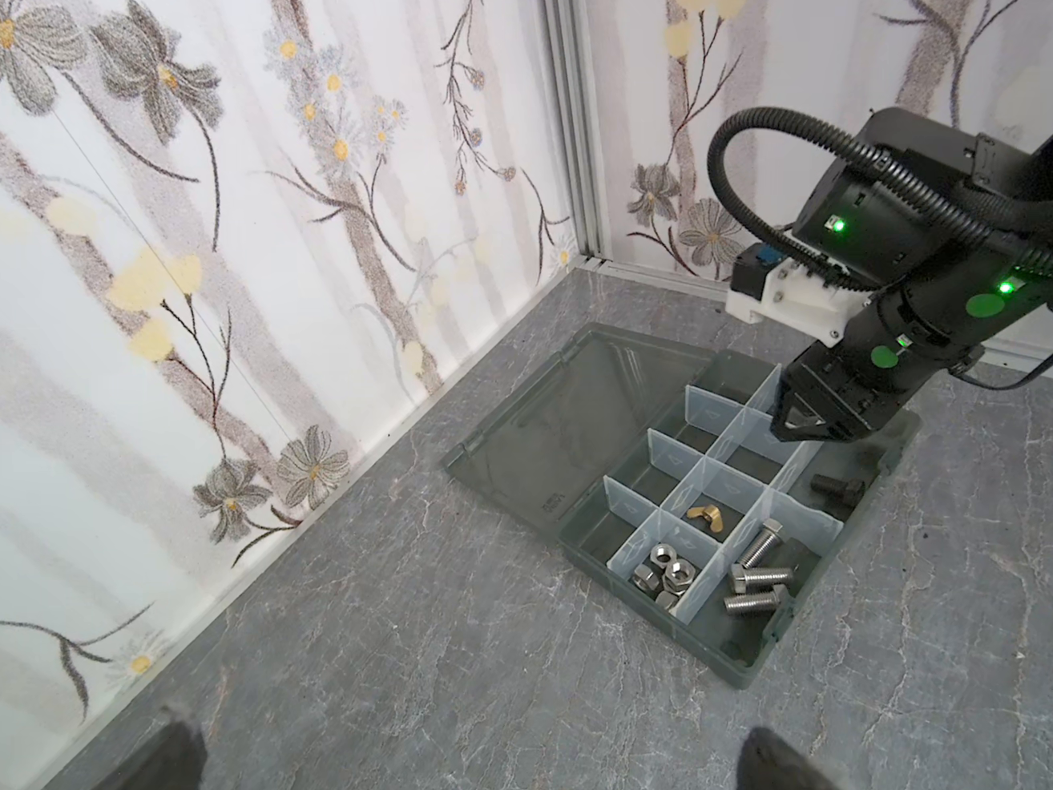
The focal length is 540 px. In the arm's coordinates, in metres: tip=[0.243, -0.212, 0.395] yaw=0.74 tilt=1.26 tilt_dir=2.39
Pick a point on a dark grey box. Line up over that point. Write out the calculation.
Dark grey box: at (737, 671)
Spot straight below the gripper: below the image
Offset right in the image ≈ 0.121 m
Offset up in the image ≈ 0.137 m
Image right, in the arm's axes = (cos(yaw), sin(yaw)) = (cos(0.74), sin(0.74)) = (0.738, 0.674)
Image up, in the arm's axes = (-sin(yaw), cos(yaw)) = (-0.674, 0.738)
Move = offset right × image right + offset up × image up = 0.121 × (0.738, 0.674) + 0.137 × (-0.674, 0.738) = (-0.003, 0.183) m
New position = tip + move = (0.243, -0.212) + (-0.003, 0.183) = (0.240, -0.029) m
Distance to move = √((-0.003)² + 0.183²) = 0.183 m
Lined up before moving (within 0.02 m)? 0.183 ≥ 0.02, so no
